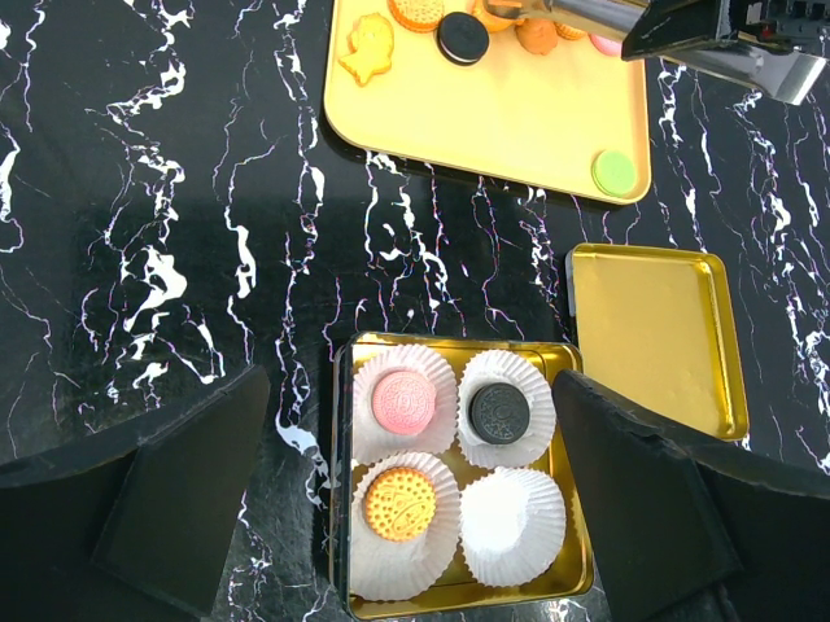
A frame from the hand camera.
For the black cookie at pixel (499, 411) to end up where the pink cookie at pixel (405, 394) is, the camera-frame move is 7 centimeters to the left, 2 centimeters up and 2 centimeters back.
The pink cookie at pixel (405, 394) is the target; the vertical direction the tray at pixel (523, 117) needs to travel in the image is down.
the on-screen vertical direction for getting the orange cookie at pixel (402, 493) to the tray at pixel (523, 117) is up
